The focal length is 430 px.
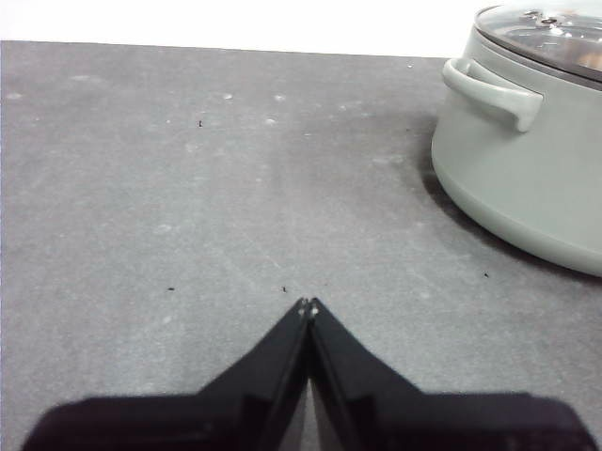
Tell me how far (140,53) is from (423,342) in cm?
59.4

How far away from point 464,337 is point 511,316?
4.1cm

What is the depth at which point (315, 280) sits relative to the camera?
29.2cm

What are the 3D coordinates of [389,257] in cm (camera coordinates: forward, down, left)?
(31.6, 2.4, -6.1)

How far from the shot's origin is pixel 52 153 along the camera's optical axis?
15.41 inches

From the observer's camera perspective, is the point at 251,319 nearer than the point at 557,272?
Yes

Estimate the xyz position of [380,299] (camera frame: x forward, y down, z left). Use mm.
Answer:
(282, 49, -48)

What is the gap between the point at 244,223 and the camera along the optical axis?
0.335 meters

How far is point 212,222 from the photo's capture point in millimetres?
333

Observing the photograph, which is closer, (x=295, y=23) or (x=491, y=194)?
(x=491, y=194)

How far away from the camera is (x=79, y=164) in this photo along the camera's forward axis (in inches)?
14.99

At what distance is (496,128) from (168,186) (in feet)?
0.852

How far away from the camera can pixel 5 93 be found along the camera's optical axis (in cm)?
48.7

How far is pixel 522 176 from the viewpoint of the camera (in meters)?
0.285

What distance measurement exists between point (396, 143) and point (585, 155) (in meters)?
0.227

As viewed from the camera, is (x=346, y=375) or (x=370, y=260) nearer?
(x=346, y=375)

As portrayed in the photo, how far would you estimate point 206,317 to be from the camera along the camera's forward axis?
0.261 metres
